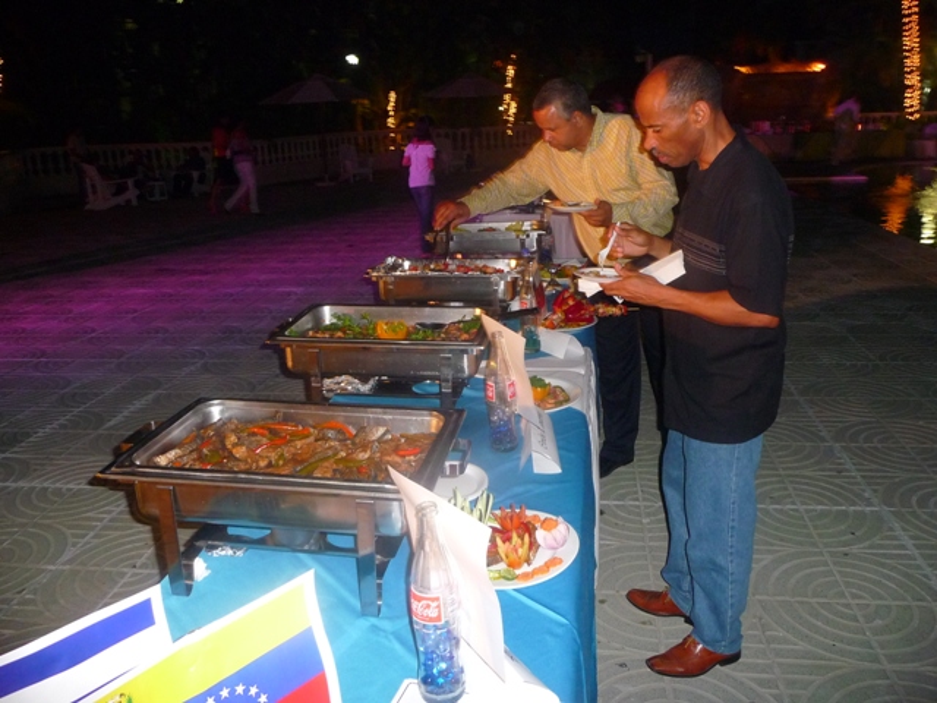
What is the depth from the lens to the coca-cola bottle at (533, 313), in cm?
256.5
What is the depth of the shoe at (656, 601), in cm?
240.9
